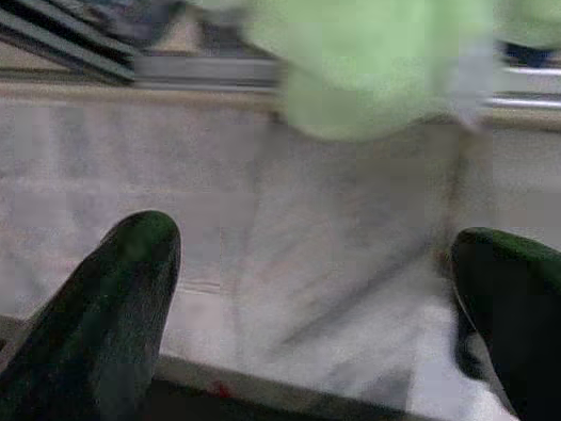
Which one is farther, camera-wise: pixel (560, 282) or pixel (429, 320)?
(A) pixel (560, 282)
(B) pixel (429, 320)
(B) pixel (429, 320)
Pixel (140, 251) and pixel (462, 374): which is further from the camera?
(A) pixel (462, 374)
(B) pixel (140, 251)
(A) pixel (462, 374)
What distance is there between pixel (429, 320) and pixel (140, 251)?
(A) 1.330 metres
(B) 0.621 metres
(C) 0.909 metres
(B) 0.621 metres
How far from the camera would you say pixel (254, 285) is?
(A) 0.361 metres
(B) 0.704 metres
(B) 0.704 metres
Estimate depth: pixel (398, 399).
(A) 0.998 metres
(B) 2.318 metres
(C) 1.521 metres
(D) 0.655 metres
(D) 0.655 metres
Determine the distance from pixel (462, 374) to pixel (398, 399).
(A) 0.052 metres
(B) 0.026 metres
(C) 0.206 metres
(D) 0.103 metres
(D) 0.103 metres
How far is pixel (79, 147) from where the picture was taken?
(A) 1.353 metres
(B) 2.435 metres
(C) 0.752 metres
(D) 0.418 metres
(C) 0.752 metres
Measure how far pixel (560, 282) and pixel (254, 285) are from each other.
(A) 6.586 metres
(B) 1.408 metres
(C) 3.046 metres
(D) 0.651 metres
(D) 0.651 metres
